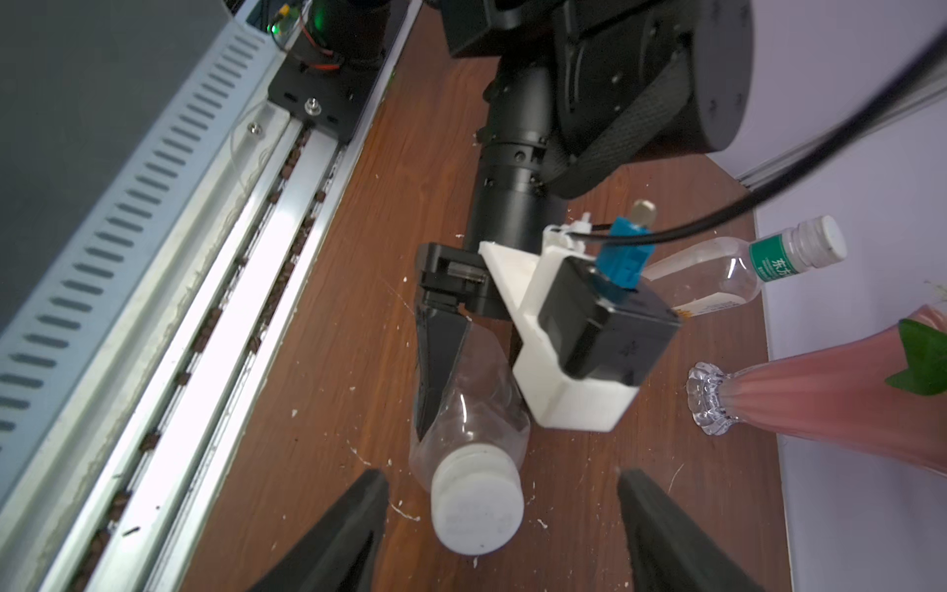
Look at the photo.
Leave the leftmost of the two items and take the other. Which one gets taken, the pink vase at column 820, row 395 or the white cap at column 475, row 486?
The pink vase.
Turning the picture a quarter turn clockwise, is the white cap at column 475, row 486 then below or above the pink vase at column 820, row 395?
Above.
